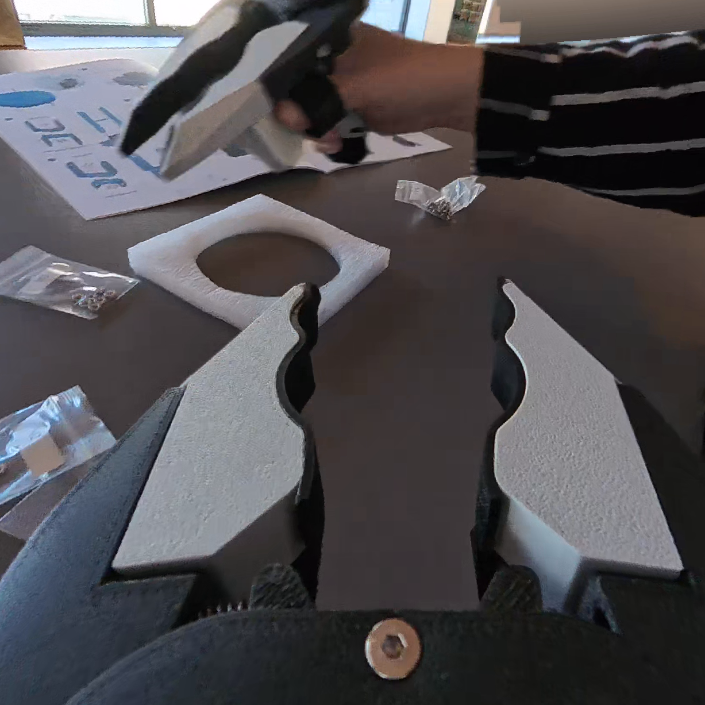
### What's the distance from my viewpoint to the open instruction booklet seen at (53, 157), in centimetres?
about 37.5 cm

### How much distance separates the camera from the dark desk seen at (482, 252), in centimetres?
about 36.9 cm

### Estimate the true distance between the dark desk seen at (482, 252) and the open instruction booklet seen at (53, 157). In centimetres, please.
about 34.0 cm

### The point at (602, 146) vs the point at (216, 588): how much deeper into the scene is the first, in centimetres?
about 22.7 cm

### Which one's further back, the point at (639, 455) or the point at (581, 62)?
the point at (581, 62)

